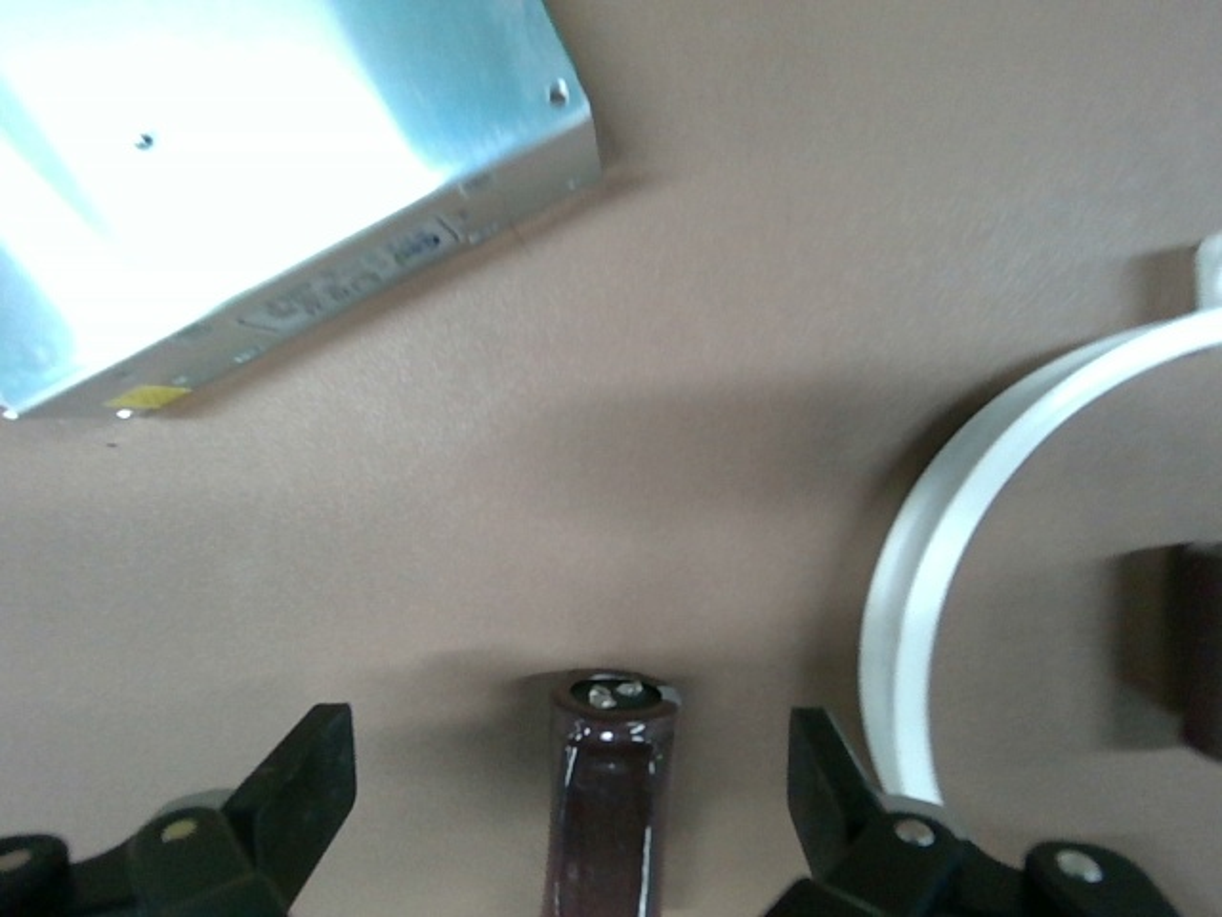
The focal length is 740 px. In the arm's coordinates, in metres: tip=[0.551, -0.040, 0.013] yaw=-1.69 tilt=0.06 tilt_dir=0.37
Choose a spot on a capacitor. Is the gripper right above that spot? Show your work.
Capacitor: at (611, 788)
Where the gripper would land: (570, 746)
Gap right in the picture ≈ 0.009 m
Gap up in the picture ≈ -0.007 m
Picture right, in the arm's axes = (cos(yaw), sin(yaw)) = (cos(-1.69), sin(-1.69)) = (-0.119, -0.993)
Picture up, in the arm's axes = (-sin(yaw), cos(yaw)) = (0.993, -0.119)
Move = gap right · picture right + gap up · picture up = 0.009 · (-0.119, -0.993) + (-0.007) · (0.993, -0.119) = (-0.008, -0.008) m
Target = tip + move = (0.551, -0.040) + (-0.008, -0.008) = (0.543, -0.048) m
Length of the move = √((-0.008)² + (-0.008)²) = 0.011 m
Lined up (within 0.02 m)? 0.011 < 0.02, so yes
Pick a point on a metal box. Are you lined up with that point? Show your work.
Metal box: at (249, 174)
Where the gripper would land: (570, 746)
Gap right in the picture ≈ -0.057 m
Gap up in the picture ≈ 0.120 m
Picture right, in the arm's axes = (cos(yaw), sin(yaw)) = (cos(-1.69), sin(-1.69)) = (-0.119, -0.993)
Picture up, in the arm's axes = (-sin(yaw), cos(yaw)) = (0.993, -0.119)
Move = gap right · picture right + gap up · picture up = -0.057 · (-0.119, -0.993) + 0.120 · (0.993, -0.119) = (0.126, 0.042) m
Target = tip + move = (0.551, -0.040) + (0.126, 0.042) = (0.677, 0.002) m
Length of the move = √(0.126² + 0.042²) = 0.133 m
Lined up (within 0.02 m)? 0.133 ≥ 0.02, so no
